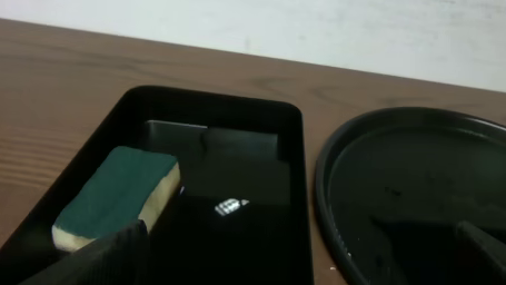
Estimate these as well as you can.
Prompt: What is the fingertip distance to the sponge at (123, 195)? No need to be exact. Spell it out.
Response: twenty-two centimetres

